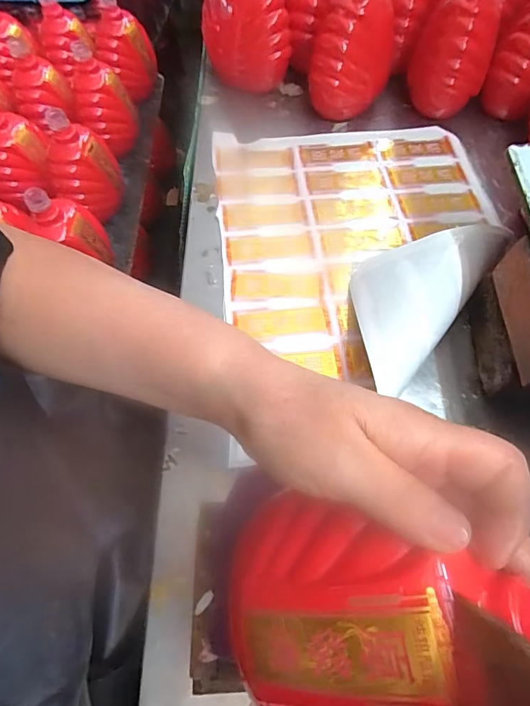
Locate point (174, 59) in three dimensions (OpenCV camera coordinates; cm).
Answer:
(-31.5, -102.8, 146.2)

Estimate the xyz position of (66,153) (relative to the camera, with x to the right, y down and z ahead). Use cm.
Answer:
(-28.9, -29.1, 61.8)

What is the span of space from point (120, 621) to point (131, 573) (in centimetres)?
3.1

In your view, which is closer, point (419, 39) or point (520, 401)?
point (520, 401)

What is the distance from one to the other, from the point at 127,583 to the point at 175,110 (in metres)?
1.685

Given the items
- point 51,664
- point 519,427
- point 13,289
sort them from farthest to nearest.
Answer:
point 519,427
point 13,289
point 51,664

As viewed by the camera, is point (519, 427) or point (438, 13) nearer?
point (519, 427)

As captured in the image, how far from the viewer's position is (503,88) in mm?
538

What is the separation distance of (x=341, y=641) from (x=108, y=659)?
0.222m

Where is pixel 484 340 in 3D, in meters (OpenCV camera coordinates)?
(0.205, -0.012, 0.390)

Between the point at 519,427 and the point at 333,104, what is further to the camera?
the point at 333,104

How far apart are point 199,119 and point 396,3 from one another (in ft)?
0.994

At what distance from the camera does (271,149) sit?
1.840ft

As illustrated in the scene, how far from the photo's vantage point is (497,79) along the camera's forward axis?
532 mm

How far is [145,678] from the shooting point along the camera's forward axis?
1.004ft

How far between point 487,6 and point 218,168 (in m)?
0.362

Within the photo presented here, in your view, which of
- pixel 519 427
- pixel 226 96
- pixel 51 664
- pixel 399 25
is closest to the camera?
pixel 51 664

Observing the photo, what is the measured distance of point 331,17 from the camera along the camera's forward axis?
0.490 m

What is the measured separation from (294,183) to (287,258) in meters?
0.123

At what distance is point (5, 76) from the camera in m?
0.790

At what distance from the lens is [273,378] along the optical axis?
201mm

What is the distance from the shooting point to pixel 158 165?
95.9cm

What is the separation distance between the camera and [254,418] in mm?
189
